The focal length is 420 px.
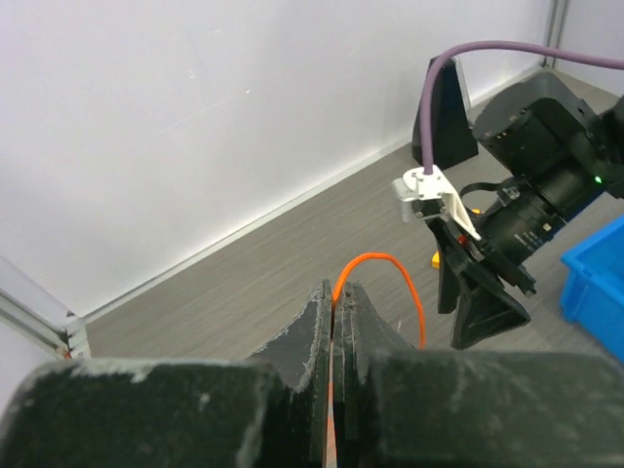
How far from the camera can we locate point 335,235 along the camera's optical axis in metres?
0.750

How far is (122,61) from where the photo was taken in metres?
0.577

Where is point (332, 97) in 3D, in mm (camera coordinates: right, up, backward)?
(39, 247, -759)

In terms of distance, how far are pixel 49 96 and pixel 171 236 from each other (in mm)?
290

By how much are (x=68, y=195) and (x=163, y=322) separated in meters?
0.242

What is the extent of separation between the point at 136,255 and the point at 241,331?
24.6 centimetres

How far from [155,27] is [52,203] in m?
0.295

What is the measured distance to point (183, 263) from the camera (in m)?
0.795

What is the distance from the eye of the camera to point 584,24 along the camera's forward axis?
850mm

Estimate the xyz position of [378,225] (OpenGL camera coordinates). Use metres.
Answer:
(0.120, 0.015, -0.742)

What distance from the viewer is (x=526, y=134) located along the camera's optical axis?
29.9cm

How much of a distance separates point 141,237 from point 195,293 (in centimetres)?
13.3

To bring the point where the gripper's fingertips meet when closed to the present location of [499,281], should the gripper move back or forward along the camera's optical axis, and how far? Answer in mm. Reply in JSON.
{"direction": "forward", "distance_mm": 203}

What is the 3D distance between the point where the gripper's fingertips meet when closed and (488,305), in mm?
272

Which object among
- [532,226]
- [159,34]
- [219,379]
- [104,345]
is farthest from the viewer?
[104,345]

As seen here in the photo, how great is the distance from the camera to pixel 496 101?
32.6cm

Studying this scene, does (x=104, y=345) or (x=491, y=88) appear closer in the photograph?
(x=104, y=345)

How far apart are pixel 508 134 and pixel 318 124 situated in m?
0.512

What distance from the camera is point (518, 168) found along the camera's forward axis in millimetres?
323

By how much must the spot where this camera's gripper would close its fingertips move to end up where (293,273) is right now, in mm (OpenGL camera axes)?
(-38, -48, -570)

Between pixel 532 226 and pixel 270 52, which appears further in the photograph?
pixel 270 52

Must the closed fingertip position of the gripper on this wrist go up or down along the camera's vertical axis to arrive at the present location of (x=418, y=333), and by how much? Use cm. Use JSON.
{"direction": "down", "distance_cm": 12.5}

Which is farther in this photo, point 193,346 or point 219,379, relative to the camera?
point 193,346

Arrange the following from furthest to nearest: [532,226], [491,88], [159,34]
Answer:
[491,88]
[159,34]
[532,226]

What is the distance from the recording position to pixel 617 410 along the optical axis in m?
0.030

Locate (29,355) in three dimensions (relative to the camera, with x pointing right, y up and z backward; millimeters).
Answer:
(-442, -191, -695)

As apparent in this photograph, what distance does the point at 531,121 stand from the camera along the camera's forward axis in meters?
0.293
